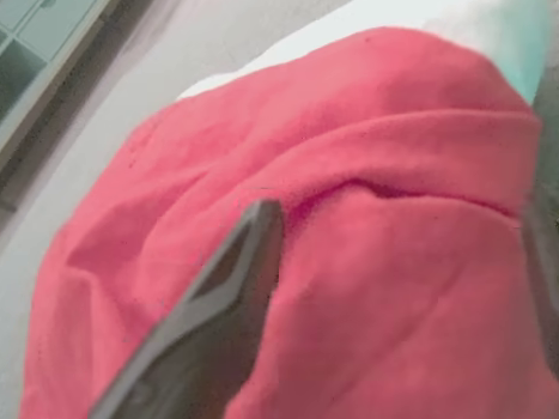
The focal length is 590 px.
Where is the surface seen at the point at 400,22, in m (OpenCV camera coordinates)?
(0.028, -0.043, 0.132)

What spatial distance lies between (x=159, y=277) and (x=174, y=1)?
239.6cm

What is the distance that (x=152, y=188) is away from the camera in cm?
16.8

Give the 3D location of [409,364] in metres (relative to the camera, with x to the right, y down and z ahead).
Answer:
(0.022, 0.026, 0.097)

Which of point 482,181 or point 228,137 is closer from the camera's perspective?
point 482,181

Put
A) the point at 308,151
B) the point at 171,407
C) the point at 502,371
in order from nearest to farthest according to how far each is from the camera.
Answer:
the point at 171,407
the point at 502,371
the point at 308,151

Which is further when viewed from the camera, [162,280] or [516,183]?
[162,280]

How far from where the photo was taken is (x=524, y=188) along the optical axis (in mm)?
115

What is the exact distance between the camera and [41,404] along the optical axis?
16.9 cm

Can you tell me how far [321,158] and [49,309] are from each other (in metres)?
0.092

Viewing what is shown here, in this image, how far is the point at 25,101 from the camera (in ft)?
7.361

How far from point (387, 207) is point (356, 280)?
0.014 metres

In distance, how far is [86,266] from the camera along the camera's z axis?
0.531 feet

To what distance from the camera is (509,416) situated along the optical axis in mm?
94

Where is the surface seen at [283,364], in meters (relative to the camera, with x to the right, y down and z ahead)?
(0.001, 0.025, 0.100)

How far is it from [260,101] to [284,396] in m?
0.079

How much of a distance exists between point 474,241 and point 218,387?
0.050 m

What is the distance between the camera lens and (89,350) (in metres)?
0.156

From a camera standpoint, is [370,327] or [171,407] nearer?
[171,407]

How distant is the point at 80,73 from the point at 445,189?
2.871 m

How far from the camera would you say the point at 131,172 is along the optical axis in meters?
0.187

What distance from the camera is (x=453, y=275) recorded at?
0.331ft

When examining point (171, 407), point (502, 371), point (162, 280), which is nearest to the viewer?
point (171, 407)
